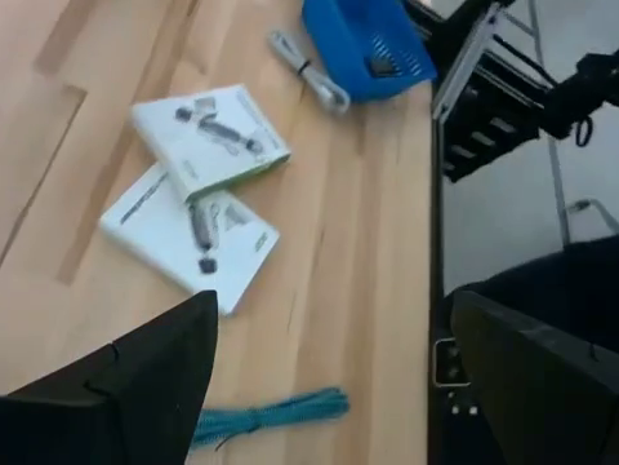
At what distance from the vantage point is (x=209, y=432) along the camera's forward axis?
0.274 m

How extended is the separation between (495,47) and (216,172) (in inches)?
20.95

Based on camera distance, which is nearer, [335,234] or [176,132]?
[176,132]

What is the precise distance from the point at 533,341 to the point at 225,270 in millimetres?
266

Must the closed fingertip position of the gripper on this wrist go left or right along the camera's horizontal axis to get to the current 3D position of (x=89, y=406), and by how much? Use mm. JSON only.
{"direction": "left", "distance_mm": 36}

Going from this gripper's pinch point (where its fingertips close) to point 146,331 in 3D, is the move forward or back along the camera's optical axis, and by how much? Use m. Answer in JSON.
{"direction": "back", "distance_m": 0.030}

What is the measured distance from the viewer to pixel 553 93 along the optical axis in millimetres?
664

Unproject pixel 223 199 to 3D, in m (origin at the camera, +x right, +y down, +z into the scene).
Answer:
(-0.070, -0.027, 0.341)

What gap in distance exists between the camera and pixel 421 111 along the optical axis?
0.532 meters

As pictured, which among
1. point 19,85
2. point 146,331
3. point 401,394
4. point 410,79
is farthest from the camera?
point 410,79

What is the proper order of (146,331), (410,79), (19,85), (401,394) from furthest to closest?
(410,79) → (401,394) → (19,85) → (146,331)

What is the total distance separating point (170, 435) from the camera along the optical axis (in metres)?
0.077

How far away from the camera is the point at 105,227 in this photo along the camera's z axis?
294 mm

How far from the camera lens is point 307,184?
0.404 meters

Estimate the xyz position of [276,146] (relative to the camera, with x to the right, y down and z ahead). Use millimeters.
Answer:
(-30, -77, 377)

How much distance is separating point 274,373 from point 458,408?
0.587ft

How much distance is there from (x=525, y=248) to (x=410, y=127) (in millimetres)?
1452

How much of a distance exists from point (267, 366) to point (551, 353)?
27.4 cm

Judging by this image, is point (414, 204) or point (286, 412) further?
point (414, 204)

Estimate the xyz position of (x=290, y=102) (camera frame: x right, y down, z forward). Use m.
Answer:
(-0.020, -0.134, 0.431)

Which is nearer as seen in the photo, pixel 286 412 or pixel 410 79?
pixel 286 412

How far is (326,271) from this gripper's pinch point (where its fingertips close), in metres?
0.271

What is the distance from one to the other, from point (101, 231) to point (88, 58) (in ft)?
0.498

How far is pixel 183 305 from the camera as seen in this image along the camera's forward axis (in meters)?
0.094

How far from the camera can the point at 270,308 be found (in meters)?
0.340

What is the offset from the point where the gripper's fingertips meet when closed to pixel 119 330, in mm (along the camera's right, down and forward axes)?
(-138, 47, 172)

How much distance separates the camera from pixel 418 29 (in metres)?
0.584
